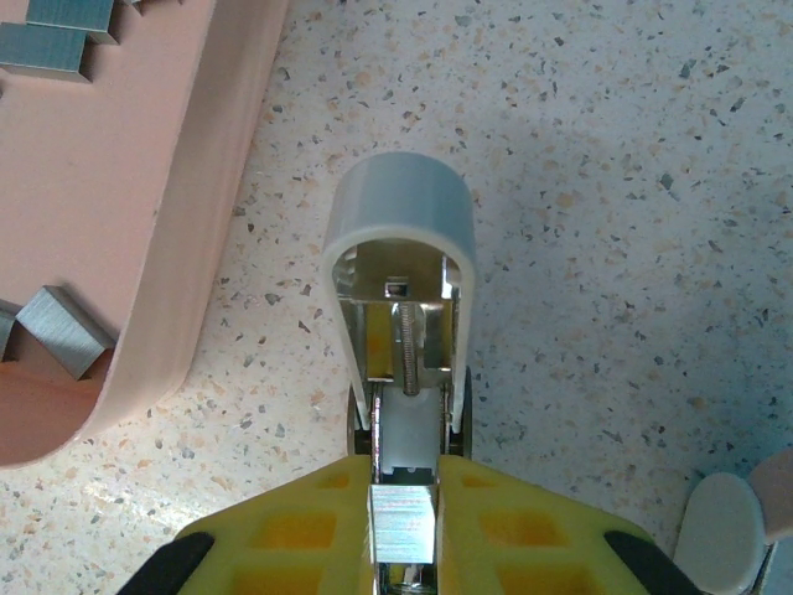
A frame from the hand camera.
Is the target, the pink tray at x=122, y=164, left or right of where the fingers are? left
Would the pink tray remain out ahead of the end effector after it moves 0.032 meters forward? yep
Looking at this frame, how far are the fingertips from the stapler (m)? 0.011 meters
